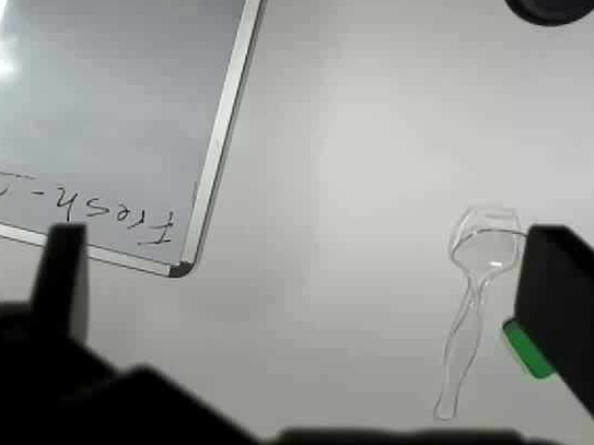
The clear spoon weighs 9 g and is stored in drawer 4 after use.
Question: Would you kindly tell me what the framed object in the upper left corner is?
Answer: It is a whiteboard with a light metallic frame and a dark corner piece.

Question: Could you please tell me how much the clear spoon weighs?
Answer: 9 g

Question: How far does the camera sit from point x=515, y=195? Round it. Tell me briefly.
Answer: The picture puts point x=515, y=195 at a depth of 70 centimeters.

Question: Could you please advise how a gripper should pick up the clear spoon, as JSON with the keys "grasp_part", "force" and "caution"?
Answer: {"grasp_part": "handle", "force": "gentle", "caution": "It is transparent, so its edges may be hard to detect, and squeezing too hard could crack it."}

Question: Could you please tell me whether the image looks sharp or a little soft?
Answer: The image looks a little soft, with the dark gripper parts at the edges noticeably blurred.

